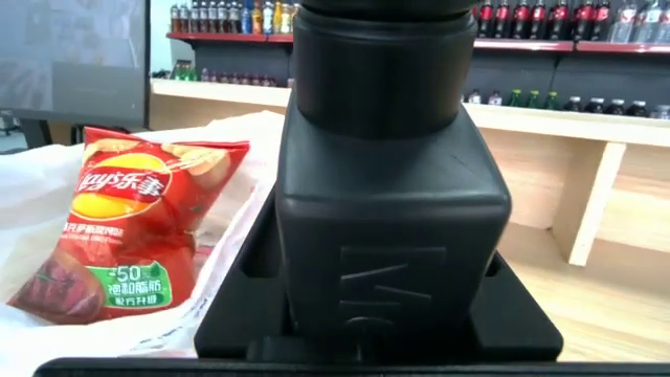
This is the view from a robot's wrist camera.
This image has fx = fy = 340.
Is the chips bag located at 115,272 nearer to the camera than the black bottle located at 394,204, or the other way round? Answer in a sentence.

Between the black bottle located at 394,204 and the chips bag located at 115,272, the one that comes first in depth is the black bottle.

Is the black bottle located at 394,204 more than 3 inches in width?

No.

